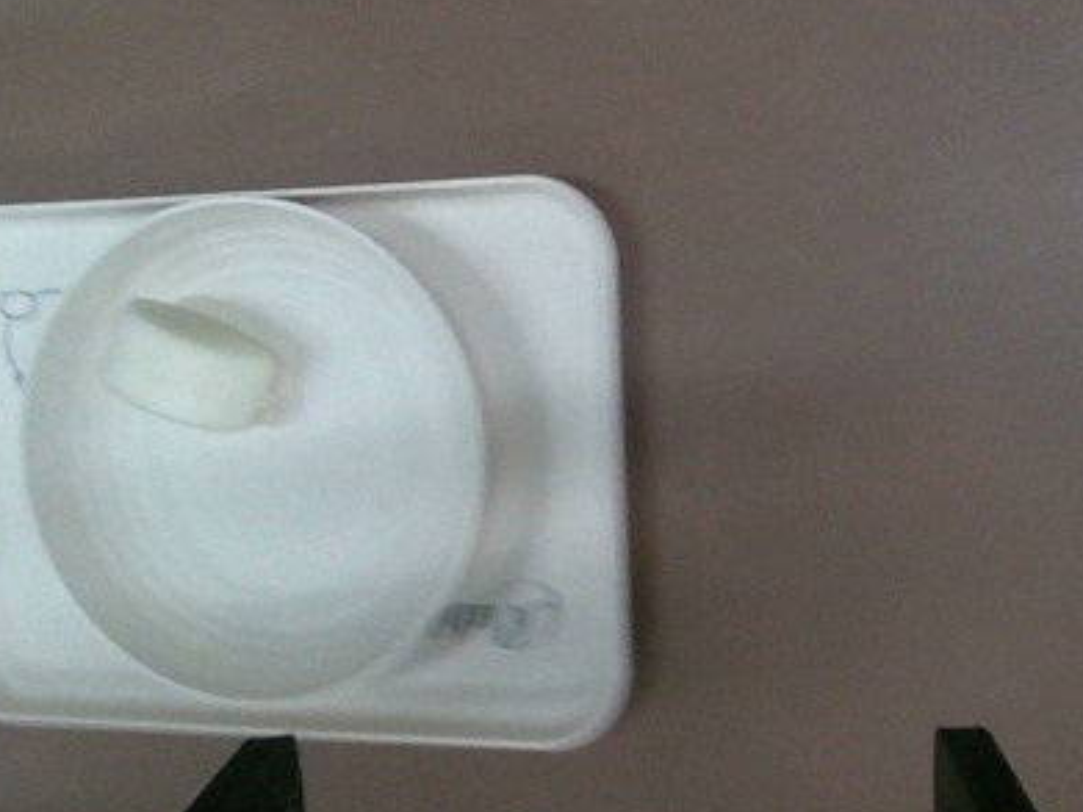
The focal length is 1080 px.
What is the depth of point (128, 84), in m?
0.443
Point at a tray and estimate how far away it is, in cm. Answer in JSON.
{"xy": [547, 466], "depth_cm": 41.6}
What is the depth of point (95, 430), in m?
0.450
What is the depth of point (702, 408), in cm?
40.6
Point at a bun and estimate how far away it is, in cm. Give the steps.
Location: (200, 364)
Edges: (113, 342), (273, 396)
Size in pixels = √((273 − 113)² + (396 − 342)²) = 169 px
Real size ≈ 6.1 cm
Depth = focal length × real size ÷ size in pixels = 1080 × 6.1 ÷ 169 = 39.0 cm
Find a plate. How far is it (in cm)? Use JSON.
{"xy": [353, 522], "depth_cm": 43.2}
